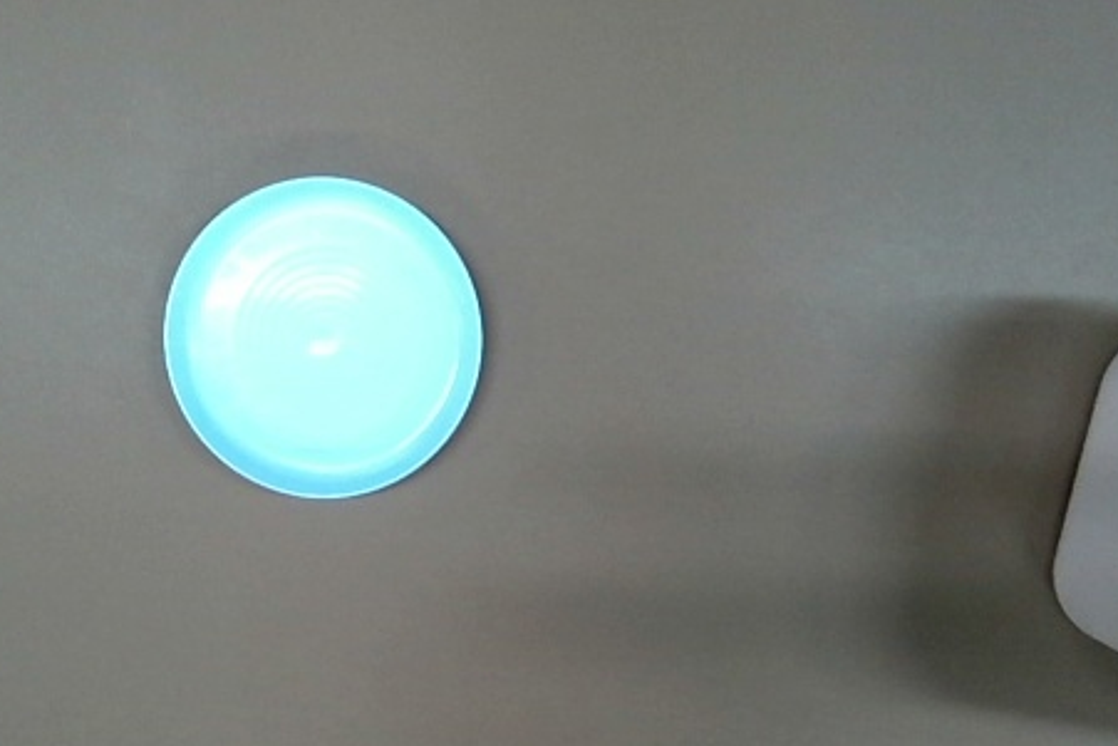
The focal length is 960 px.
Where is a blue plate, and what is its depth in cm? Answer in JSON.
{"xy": [321, 323], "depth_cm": 56.9}
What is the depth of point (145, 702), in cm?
60.9
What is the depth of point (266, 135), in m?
0.561
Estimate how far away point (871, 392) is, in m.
0.576
